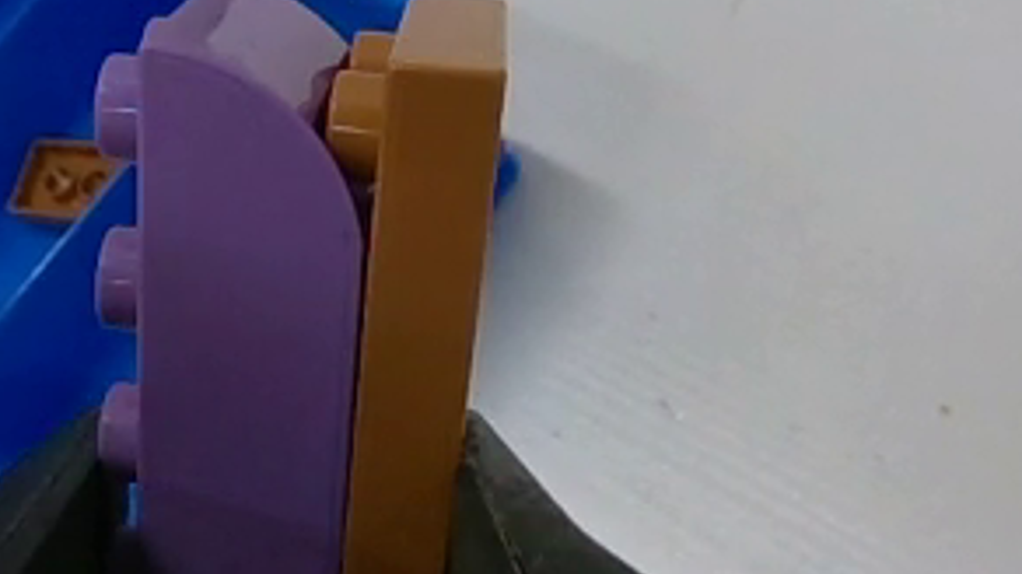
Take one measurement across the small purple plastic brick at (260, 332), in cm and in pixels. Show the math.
Real span ≈ 1.9 cm
Opposite edges: (141, 332), (355, 332)
Span in the image = 355 − 141 = 214 px
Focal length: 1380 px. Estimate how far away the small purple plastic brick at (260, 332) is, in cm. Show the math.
Depth = focal length × real span / span in the image = 1380 × 1.9 / 214 = 12.3 cm
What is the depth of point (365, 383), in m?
0.12
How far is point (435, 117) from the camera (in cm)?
11.1
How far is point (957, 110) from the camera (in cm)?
42.9
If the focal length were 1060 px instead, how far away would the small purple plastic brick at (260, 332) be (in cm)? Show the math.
Depth = focal length × real span / span in the image = 1060 × 1.9 / 214 = 9.4 cm
